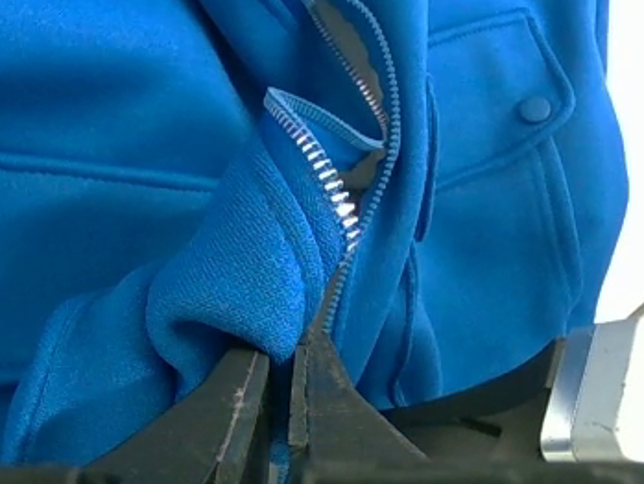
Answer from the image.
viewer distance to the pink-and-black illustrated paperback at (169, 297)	no pink-and-black illustrated paperback visible
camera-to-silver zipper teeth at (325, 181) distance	5.6 inches
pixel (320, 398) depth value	4.1 inches
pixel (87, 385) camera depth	5.2 inches
